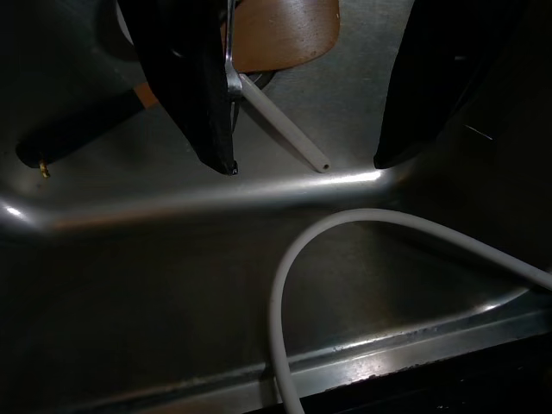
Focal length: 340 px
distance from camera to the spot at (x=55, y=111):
28 cm.
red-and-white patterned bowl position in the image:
Can't see any red-and-white patterned bowl.
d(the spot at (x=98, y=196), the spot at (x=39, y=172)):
5 cm.
